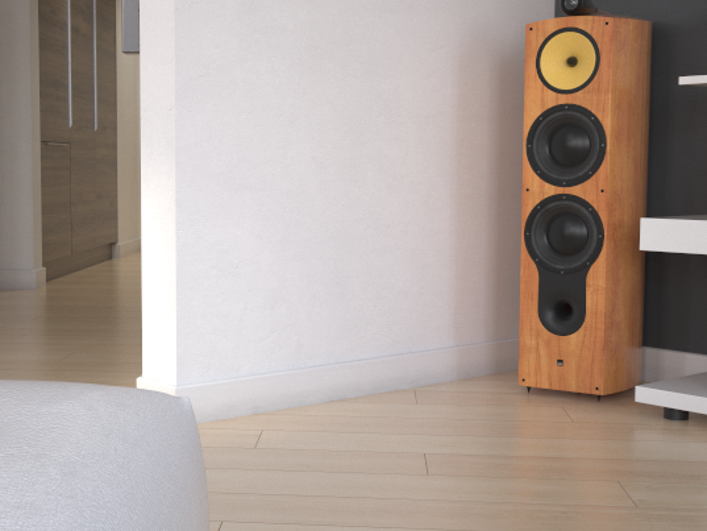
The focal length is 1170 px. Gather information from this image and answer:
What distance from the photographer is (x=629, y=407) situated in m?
3.13

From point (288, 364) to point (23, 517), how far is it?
2329 mm

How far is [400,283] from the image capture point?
130 inches

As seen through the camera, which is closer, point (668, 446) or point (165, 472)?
point (165, 472)

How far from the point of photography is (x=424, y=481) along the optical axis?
236 centimetres

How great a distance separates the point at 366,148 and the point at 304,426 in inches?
31.7

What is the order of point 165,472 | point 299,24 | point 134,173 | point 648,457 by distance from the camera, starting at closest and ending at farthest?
point 165,472 < point 648,457 < point 299,24 < point 134,173

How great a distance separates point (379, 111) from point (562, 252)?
2.04 ft

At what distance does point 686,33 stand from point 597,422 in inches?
46.1

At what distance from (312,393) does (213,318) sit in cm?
39

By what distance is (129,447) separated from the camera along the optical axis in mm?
930

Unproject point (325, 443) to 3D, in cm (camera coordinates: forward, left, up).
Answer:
(266, 6, -40)

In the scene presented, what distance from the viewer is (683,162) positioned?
3414 mm

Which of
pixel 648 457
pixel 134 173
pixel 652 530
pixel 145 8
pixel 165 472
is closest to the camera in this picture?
pixel 165 472

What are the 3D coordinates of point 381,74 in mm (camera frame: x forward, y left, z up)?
(3205, -73, 520)

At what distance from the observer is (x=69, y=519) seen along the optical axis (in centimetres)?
75

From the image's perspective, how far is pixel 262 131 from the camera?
293 cm

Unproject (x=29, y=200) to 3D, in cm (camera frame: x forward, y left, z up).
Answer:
(578, 164, 33)

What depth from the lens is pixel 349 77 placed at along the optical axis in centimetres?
312

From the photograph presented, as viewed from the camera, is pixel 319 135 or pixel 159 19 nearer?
pixel 159 19

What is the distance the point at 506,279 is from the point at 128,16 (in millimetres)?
1432

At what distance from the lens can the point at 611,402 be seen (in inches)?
126

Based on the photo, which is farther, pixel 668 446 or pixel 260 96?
pixel 260 96
